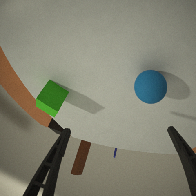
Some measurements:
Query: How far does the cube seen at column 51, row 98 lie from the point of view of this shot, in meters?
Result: ~0.184 m
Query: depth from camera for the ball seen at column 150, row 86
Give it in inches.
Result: ~3.7 in
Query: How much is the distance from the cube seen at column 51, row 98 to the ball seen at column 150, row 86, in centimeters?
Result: ~16.5 cm
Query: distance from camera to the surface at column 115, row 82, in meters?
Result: ~0.151 m
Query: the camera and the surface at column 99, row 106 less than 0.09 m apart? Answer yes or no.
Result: No
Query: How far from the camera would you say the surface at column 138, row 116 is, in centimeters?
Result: ~20.8 cm
